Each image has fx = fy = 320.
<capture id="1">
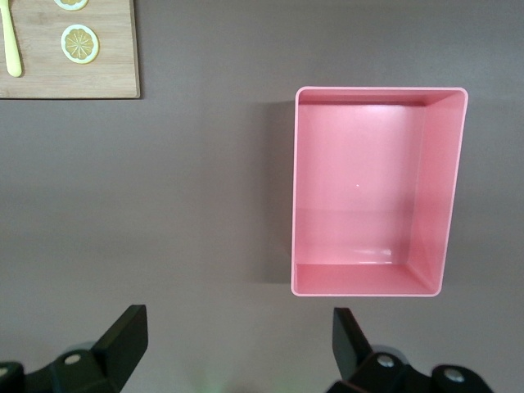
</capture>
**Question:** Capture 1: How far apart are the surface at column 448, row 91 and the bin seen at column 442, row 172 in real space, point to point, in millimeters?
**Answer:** 126

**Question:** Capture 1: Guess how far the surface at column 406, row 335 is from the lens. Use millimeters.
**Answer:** 635

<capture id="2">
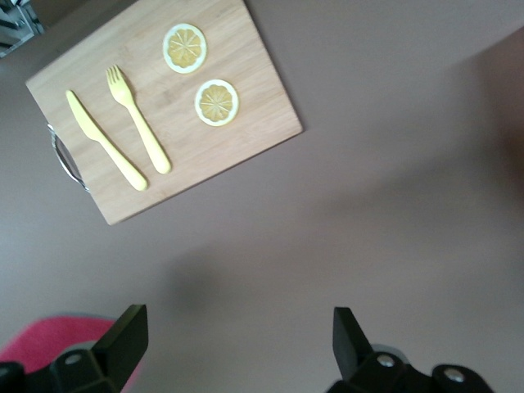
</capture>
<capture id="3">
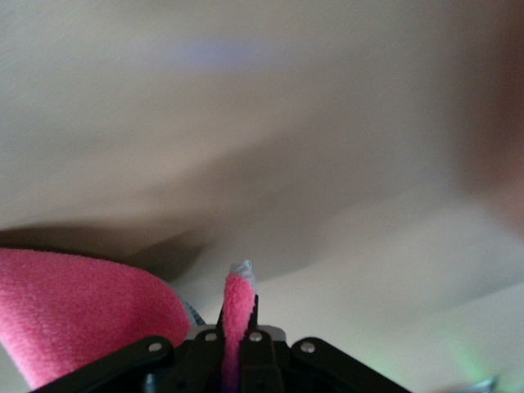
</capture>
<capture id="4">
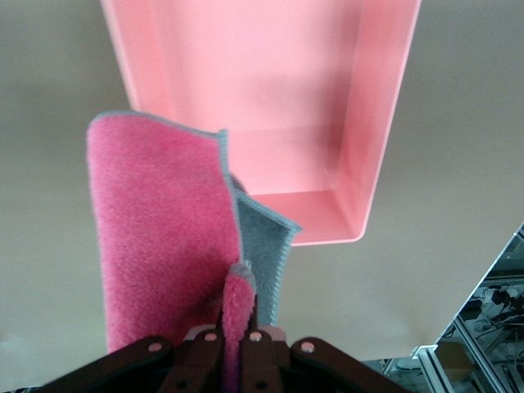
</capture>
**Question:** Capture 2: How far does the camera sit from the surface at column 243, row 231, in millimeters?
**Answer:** 471

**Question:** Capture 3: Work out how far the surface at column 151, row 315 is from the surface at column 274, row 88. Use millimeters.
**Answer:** 122

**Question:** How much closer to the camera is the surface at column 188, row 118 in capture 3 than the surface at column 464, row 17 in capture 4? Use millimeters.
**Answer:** 203

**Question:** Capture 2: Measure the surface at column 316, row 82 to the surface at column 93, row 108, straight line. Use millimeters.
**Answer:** 316

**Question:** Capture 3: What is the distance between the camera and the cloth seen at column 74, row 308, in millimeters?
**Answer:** 140

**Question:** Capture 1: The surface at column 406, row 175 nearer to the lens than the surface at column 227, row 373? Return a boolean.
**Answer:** true

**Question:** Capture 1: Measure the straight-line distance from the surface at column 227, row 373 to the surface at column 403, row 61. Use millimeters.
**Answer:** 686

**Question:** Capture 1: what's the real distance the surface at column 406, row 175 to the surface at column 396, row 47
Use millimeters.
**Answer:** 218

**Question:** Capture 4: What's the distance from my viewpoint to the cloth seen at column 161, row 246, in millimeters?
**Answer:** 143

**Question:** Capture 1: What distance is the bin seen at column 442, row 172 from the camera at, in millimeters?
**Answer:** 500

